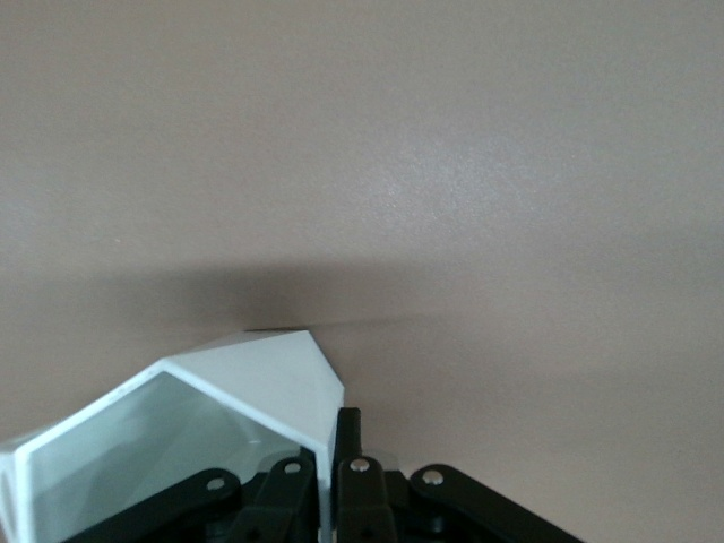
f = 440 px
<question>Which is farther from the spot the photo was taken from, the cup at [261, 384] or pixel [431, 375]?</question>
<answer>pixel [431, 375]</answer>
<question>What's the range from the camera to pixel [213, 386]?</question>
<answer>~12.7 centimetres</answer>
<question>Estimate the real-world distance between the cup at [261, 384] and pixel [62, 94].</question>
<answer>~15.9 centimetres</answer>
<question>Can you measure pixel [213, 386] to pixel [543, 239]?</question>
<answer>~14.9 centimetres</answer>
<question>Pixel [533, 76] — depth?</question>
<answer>~18.8 centimetres</answer>
